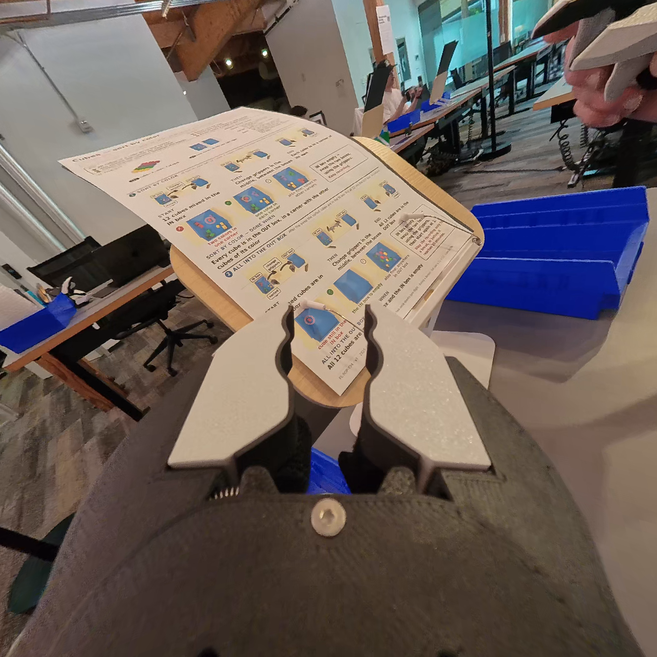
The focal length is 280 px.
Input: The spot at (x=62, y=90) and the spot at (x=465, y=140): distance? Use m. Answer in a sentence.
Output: My estimate is 5.20 meters.
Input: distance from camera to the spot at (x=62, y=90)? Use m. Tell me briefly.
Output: Close to 3.00 meters.
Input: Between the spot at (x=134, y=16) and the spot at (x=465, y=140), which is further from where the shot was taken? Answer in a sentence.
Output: The spot at (x=465, y=140) is further.
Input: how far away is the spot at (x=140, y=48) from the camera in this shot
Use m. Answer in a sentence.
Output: That's 3.38 meters.
